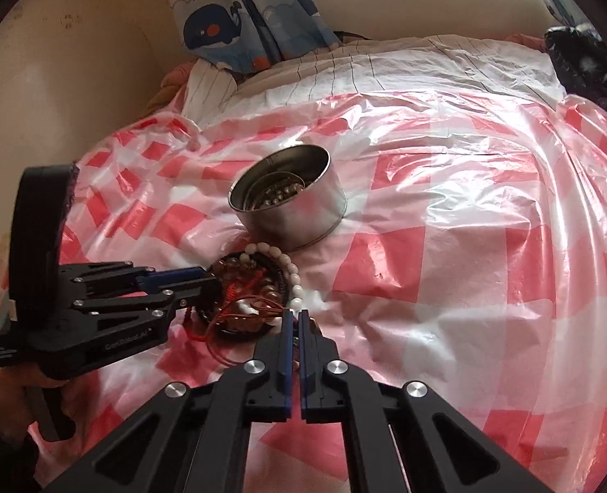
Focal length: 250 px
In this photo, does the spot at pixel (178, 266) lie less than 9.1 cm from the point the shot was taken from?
Nope.
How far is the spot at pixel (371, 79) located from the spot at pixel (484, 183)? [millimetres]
482 mm.
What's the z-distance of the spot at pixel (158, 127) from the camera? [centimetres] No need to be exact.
52 cm.
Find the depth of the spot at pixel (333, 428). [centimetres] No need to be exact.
11 cm.
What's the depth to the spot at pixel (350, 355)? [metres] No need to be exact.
0.14 m.
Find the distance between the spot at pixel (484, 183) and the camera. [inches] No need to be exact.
6 in.
